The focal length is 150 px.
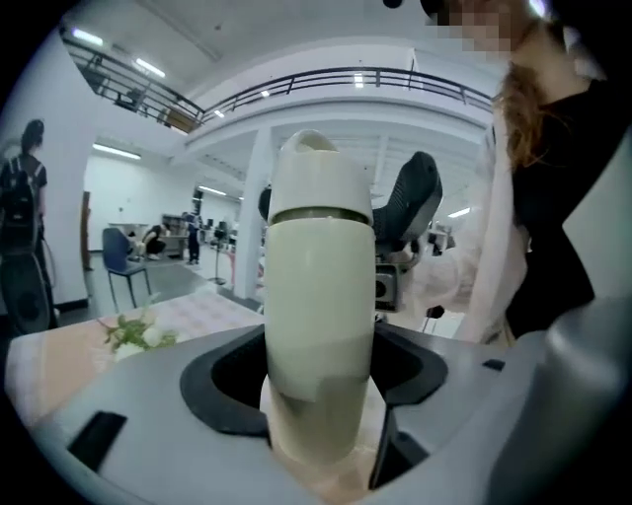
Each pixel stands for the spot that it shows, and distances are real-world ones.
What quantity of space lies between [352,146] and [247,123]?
1661 mm

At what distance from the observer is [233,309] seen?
44.6 centimetres

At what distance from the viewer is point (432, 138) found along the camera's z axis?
47.07 inches

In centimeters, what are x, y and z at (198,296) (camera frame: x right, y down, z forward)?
(-44.0, 16.6, 46.1)

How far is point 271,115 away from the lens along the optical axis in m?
1.56

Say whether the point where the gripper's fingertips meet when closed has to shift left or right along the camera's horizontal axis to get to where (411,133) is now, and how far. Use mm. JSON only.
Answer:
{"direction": "right", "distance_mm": 1054}

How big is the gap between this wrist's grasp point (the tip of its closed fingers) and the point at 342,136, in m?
2.60

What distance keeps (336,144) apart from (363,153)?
49.6 cm

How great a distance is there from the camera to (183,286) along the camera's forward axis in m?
1.77

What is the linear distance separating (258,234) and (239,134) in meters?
1.58

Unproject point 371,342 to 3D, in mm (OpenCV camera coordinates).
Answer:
(47, 79, 113)

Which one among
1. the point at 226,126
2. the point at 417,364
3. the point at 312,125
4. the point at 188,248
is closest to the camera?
the point at 417,364

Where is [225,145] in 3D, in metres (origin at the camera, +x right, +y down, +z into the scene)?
(-1.604, -1.883, 2.053)

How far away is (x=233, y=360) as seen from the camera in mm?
105

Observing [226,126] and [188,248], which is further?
[188,248]

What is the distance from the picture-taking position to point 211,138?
1.92 meters

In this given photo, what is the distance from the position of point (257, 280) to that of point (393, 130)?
98.96 inches

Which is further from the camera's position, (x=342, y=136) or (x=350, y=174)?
(x=342, y=136)

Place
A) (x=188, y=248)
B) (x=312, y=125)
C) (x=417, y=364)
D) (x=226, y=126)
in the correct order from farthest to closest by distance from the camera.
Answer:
(x=188, y=248), (x=226, y=126), (x=312, y=125), (x=417, y=364)

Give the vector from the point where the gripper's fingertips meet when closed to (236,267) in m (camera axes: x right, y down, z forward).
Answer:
(-1.063, 0.155, 1.708)

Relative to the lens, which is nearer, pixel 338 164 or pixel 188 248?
pixel 338 164

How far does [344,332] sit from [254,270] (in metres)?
1.96

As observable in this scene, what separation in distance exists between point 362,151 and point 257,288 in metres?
2.73

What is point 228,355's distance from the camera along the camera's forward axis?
104mm

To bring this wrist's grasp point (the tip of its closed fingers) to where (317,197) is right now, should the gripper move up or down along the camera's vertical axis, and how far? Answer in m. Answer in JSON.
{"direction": "up", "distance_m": 0.105}

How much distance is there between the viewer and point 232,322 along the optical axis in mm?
377

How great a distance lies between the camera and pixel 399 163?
222.4 cm
